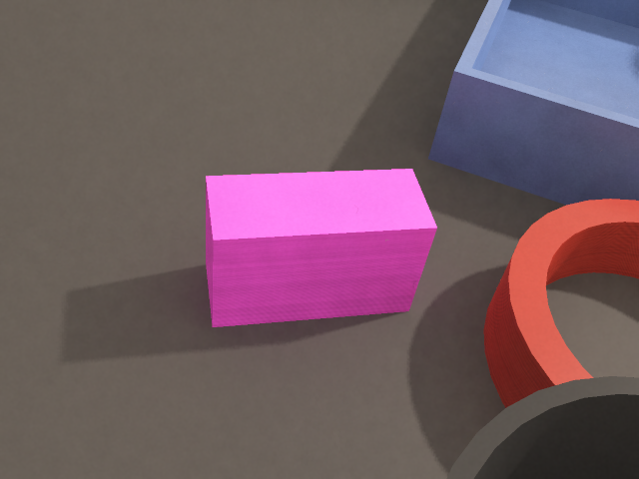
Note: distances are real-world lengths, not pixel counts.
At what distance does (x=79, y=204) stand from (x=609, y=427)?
17.6 centimetres

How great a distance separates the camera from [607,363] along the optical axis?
0.671ft

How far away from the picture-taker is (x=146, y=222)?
223 mm

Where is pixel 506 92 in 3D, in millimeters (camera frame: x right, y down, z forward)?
(63, -50, 233)

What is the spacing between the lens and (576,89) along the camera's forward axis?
0.305 metres

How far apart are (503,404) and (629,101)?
177mm

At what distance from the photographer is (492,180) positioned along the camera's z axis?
0.258m

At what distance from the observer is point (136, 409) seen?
0.580ft

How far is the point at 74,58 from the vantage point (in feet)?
0.925

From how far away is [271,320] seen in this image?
0.656 feet

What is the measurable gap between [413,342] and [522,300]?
0.113ft

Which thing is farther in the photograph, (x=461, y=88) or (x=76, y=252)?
(x=461, y=88)

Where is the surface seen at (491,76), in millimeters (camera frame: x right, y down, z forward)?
(59, -56, 236)

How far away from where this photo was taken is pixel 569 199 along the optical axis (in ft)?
0.824

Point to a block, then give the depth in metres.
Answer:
(314, 244), 0.180 metres

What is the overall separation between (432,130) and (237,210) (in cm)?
12.3

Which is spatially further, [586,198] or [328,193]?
[586,198]

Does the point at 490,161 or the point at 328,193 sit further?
the point at 490,161
